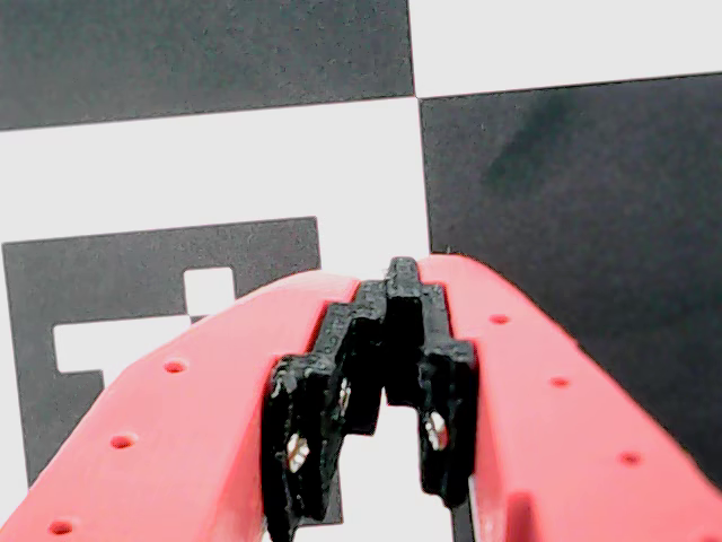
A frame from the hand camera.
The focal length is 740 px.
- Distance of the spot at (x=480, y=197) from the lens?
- Looks like 8.1 centimeters.
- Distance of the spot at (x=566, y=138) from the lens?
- Looks like 8.0 centimeters.
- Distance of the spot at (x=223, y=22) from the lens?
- Looks like 8.0 centimeters.
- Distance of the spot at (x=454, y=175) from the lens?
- Looks like 8.1 centimeters.
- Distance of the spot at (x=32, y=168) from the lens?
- Looks like 8.1 centimeters.
